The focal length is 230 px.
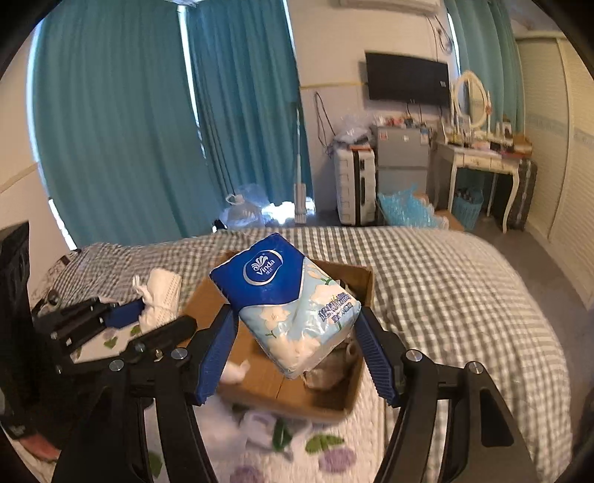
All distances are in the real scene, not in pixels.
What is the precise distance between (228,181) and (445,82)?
2.189 m

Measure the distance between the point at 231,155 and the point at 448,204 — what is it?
1.928 meters

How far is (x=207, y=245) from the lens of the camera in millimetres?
533

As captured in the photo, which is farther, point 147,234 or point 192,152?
point 192,152

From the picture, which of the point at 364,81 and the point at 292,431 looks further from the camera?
the point at 364,81

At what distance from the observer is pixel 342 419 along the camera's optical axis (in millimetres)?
156

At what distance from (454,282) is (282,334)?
37.2cm

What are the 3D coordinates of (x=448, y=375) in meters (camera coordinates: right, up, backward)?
(0.058, -0.048, -0.063)

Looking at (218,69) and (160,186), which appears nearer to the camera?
(160,186)

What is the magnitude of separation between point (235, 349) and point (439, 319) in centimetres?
31.6

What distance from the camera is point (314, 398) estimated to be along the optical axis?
0.249 m

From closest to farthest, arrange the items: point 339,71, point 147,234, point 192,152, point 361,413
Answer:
1. point 361,413
2. point 147,234
3. point 339,71
4. point 192,152

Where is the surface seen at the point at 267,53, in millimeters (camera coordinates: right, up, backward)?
(-243, 1653, -1399)

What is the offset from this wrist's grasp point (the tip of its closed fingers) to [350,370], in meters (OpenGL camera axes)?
(0.066, -0.116, -0.122)

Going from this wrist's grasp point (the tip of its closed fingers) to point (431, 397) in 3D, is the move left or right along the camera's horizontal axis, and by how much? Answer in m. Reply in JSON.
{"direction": "right", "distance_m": 0.041}

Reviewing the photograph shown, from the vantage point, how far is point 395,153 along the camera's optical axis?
1375 mm

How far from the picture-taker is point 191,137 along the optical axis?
1622 millimetres

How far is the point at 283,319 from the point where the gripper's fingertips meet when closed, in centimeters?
3.1

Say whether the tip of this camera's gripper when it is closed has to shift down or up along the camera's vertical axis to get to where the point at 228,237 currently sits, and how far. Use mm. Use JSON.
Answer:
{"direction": "up", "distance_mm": 66}

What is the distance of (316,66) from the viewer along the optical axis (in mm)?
1401

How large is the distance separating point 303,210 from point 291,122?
795mm

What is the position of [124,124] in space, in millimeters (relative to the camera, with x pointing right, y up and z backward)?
(-1025, 743, -923)

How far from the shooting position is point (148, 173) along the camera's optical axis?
119.8 centimetres

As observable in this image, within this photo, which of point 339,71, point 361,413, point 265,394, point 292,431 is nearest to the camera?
point 292,431

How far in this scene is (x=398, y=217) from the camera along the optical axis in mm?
1252

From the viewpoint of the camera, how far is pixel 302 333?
96 millimetres

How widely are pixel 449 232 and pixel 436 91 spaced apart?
5.321 feet
